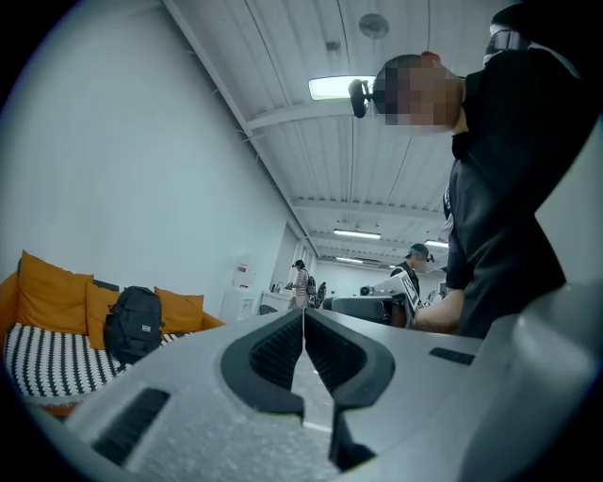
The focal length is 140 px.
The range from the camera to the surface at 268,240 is 267 cm.
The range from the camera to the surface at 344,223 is 372 cm.
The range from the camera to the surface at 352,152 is 171 cm.
